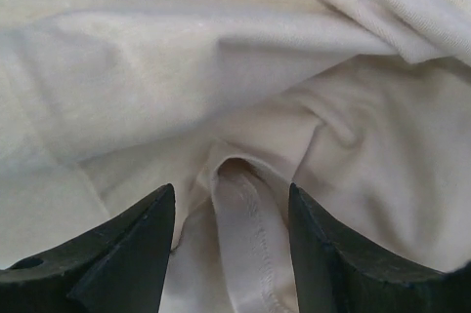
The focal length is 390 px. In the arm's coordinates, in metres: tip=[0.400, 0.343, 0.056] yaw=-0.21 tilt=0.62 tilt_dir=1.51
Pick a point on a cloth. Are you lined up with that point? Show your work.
Cloth: pixel (325, 104)
Going straight down, the gripper lands at: (234, 183)
Gap right in the image ≈ 0.037 m
Gap up in the image ≈ 0.031 m
Image right, in the arm's axes = (cos(yaw), sin(yaw)) = (cos(-0.21), sin(-0.21)) = (0.978, -0.208)
Image up, in the arm's axes = (-sin(yaw), cos(yaw)) = (0.208, 0.978)
Move = gap right × image right + gap up × image up = 0.037 × (0.978, -0.208) + 0.031 × (0.208, 0.978) = (0.043, 0.023) m
New position = tip + move = (0.400, 0.343) + (0.043, 0.023) = (0.443, 0.366) m
Length of the move = √(0.043² + 0.023²) = 0.049 m
Lined up (within 0.02 m)? 0.049 ≥ 0.02, so no
